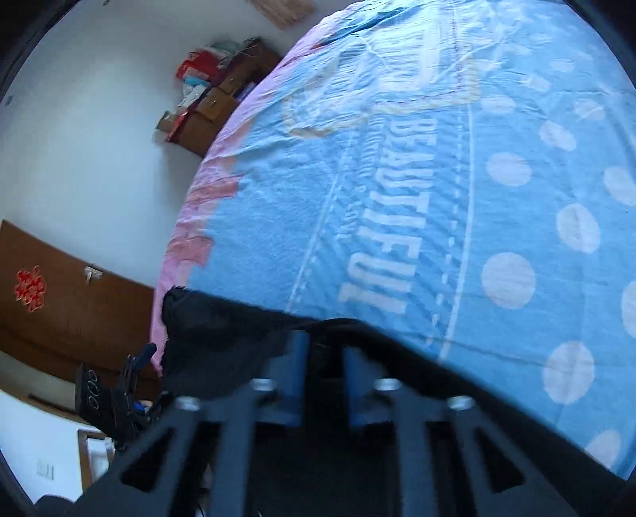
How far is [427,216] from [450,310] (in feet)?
0.20

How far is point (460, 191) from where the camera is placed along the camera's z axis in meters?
0.13

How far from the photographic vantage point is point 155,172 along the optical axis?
5.170ft

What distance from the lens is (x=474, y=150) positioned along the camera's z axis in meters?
0.13

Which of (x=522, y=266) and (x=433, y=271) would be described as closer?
(x=522, y=266)

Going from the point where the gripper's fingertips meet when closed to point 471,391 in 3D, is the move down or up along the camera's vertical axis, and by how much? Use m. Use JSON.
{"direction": "down", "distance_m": 0.020}

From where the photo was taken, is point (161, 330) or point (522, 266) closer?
point (522, 266)

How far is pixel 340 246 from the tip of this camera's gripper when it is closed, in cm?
7.5

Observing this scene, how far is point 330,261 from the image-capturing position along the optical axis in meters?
0.18

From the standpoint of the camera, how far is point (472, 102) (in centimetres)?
13.3

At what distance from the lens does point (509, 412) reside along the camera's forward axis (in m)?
0.07

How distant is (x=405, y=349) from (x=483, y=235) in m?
0.08

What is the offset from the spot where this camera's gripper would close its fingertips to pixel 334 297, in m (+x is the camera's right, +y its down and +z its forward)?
(0.008, -0.020, 0.036)

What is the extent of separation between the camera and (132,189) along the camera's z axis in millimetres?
1468

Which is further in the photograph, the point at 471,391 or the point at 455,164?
the point at 455,164

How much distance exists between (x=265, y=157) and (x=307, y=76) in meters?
0.21

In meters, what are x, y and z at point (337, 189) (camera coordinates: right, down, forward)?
(0.015, -0.072, 0.201)

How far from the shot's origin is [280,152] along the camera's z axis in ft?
0.98

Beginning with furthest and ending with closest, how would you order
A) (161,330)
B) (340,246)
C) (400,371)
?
1. (161,330)
2. (340,246)
3. (400,371)

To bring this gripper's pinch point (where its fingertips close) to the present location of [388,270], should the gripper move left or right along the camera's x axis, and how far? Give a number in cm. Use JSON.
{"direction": "right", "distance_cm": 4.0}

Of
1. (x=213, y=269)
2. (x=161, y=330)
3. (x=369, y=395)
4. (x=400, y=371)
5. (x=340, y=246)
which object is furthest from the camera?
(x=161, y=330)

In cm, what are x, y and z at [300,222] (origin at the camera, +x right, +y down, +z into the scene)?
(-1.8, -4.6, 21.9)

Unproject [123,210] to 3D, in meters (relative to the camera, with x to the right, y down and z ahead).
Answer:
(-1.592, -0.507, 1.441)

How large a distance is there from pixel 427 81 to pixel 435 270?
199mm

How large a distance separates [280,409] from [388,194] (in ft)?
0.49

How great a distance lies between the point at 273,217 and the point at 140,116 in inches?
88.68

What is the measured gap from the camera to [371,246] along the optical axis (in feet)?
0.52
